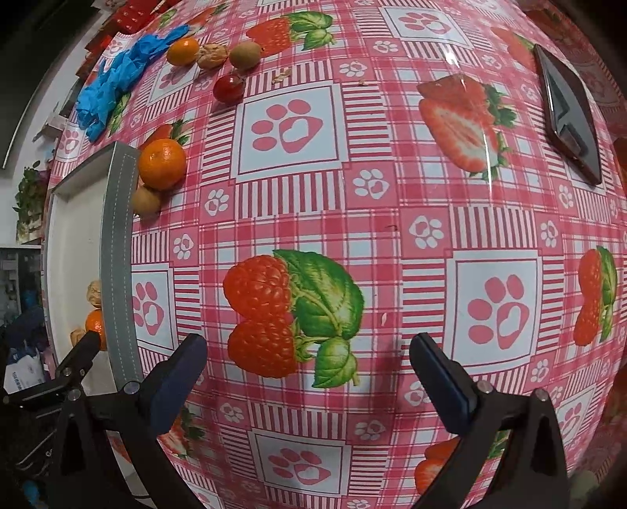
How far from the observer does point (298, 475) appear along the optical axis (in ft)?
0.447

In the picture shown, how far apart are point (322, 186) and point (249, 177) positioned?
0.047 meters

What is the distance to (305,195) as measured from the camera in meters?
0.134

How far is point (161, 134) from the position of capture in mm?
164

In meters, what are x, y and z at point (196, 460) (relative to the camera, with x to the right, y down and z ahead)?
(-0.110, 0.190, 0.161)

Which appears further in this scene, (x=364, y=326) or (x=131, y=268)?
(x=131, y=268)

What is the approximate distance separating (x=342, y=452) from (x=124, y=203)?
0.257m

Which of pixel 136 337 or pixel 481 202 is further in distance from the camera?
pixel 136 337

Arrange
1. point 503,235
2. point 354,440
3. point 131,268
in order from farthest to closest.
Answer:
point 131,268, point 354,440, point 503,235

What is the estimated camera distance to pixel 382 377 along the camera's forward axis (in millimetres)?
123

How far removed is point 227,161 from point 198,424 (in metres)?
0.207

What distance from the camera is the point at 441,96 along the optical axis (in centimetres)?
11.1

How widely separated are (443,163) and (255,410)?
0.198 m

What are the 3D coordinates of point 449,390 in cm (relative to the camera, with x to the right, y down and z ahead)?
(4.9, 4.3, 6.5)

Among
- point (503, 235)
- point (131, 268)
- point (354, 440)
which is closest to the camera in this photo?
point (503, 235)

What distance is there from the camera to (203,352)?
0.103 metres

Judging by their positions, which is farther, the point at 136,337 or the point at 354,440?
the point at 136,337

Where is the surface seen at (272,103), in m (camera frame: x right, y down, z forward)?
(-0.025, -0.115, 0.138)

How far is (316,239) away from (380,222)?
37 millimetres

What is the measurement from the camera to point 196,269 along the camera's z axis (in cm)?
15.1

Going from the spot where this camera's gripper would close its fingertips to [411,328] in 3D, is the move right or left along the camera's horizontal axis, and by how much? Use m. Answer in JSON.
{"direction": "right", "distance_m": 0.055}

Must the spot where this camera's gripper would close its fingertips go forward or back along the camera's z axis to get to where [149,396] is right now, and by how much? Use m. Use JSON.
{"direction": "back", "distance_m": 0.073}

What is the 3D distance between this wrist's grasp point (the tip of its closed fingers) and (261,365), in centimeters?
4.1

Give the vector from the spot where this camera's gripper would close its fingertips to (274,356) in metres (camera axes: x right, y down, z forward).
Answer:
(-0.021, 0.017, 0.009)

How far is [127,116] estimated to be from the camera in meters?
0.182

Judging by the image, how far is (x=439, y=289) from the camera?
0.116m

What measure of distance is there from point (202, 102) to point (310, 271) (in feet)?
0.554
